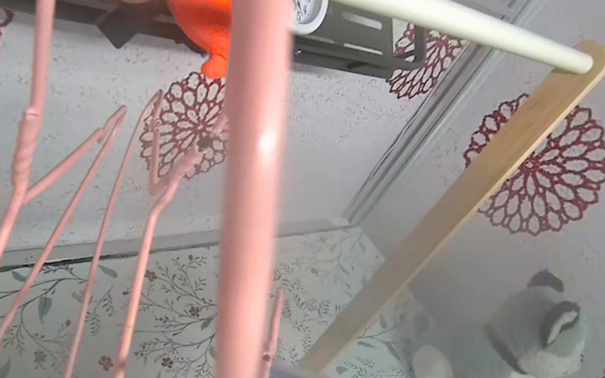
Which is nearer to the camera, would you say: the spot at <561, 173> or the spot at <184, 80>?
It looks like the spot at <184, 80> is nearer.
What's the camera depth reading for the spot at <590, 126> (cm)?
The camera is 80.9cm from the spot at <590, 126>.
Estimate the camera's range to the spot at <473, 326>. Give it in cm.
Close to 74.8cm.
